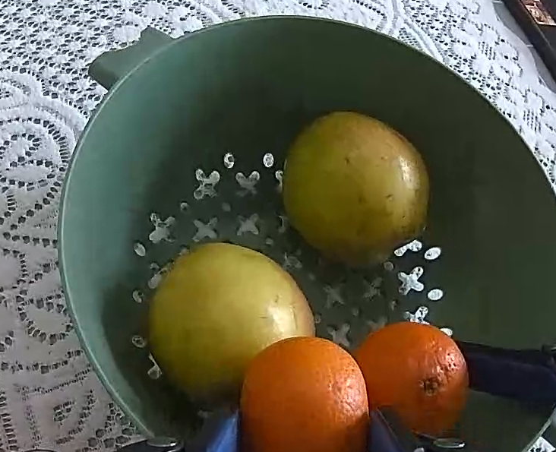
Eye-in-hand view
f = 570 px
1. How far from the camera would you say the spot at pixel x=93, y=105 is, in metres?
0.283 metres.
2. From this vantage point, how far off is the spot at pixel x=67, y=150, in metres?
0.267 metres.
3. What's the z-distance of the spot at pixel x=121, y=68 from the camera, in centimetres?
19.4 centimetres.
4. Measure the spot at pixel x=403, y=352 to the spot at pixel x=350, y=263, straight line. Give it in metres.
0.069 metres.
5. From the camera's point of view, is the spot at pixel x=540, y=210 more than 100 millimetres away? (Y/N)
Y.
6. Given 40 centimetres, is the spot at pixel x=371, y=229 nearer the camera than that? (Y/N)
Y.
